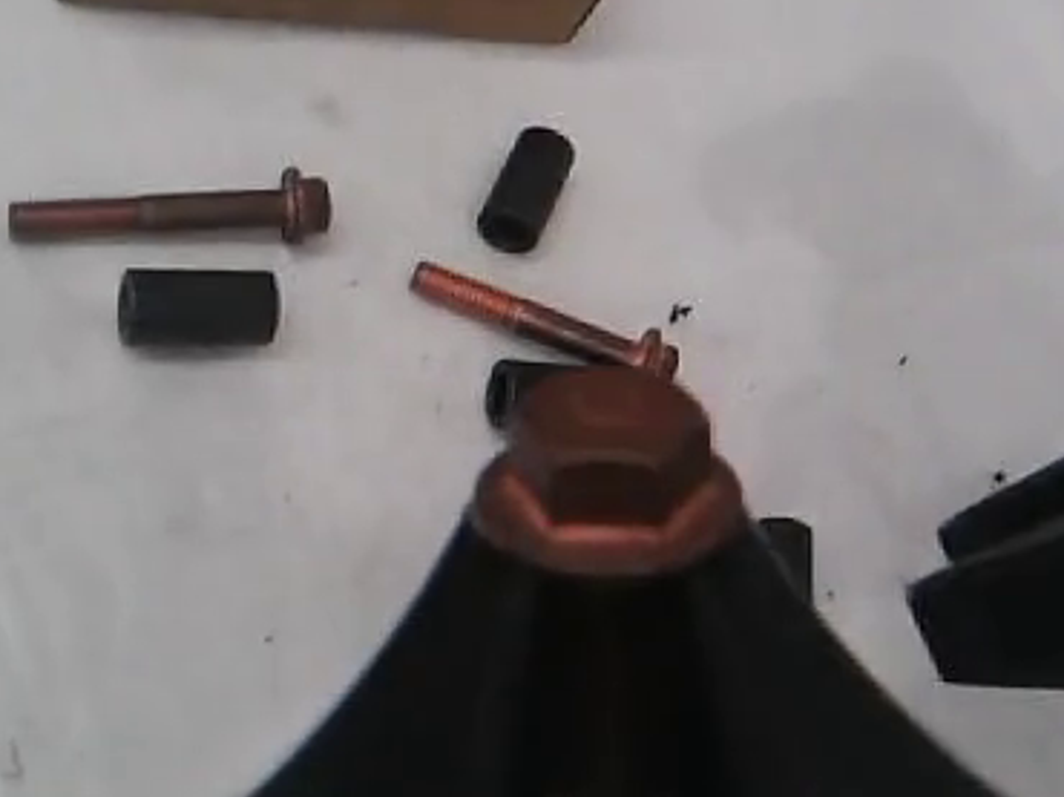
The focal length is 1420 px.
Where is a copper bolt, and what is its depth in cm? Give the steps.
Position in the image: (461, 294)
Opposite edges: (413, 284), (678, 362)
Span in pixels = √((678 − 413)² + (362 − 284)²) = 276 px
Physical span ≈ 7.4 cm
Distance = focal length × physical span / span in pixels = 1420 × 7.4 / 276 = 38.1 cm
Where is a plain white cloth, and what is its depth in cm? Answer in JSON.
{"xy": [21, 588], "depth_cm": 29.1}
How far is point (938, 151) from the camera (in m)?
0.487
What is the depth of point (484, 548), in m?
0.103
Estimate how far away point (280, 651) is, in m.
0.306
